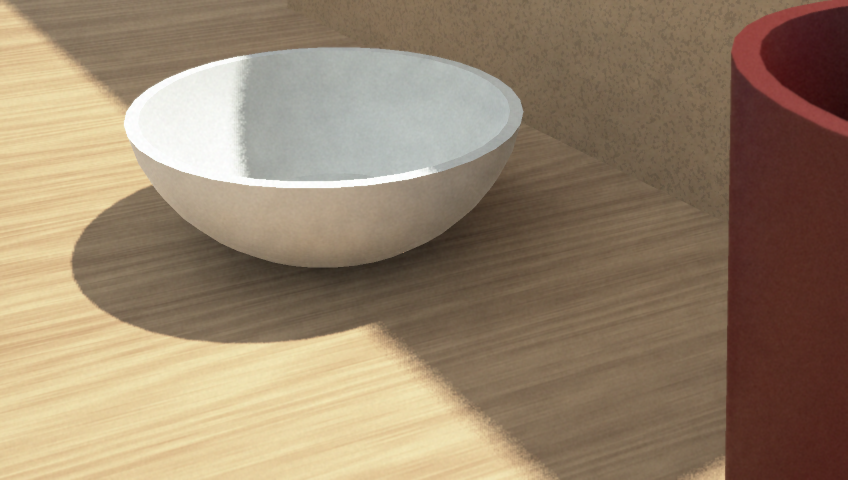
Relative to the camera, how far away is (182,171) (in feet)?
0.653

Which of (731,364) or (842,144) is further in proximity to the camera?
(731,364)

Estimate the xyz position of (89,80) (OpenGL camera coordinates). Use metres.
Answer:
(-0.113, 0.054, -0.342)

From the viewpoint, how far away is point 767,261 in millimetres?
106

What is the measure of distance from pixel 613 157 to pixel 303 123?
85mm

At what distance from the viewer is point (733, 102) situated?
0.364 feet

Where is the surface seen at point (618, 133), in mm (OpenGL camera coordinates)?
(53, 29, -274)

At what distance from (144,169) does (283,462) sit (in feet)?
0.253

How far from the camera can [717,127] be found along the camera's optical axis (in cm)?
24.4

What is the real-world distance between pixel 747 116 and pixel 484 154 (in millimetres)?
105

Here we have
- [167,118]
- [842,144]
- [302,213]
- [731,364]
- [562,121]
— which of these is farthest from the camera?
[562,121]

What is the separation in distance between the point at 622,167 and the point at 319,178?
0.082 metres

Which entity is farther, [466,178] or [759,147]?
[466,178]

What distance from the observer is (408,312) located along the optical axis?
212mm

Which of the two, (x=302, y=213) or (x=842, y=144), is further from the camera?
(x=302, y=213)

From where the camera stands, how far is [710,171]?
24.9cm

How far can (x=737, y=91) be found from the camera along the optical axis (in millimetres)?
107

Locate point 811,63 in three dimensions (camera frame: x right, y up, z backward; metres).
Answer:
(0.049, 0.022, -0.129)

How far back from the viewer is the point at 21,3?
430mm

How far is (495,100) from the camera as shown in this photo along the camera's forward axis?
0.244m

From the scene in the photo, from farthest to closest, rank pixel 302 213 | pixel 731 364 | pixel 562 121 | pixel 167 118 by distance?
pixel 562 121 → pixel 167 118 → pixel 302 213 → pixel 731 364

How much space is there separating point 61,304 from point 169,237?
35 millimetres

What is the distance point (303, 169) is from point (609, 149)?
0.084 meters
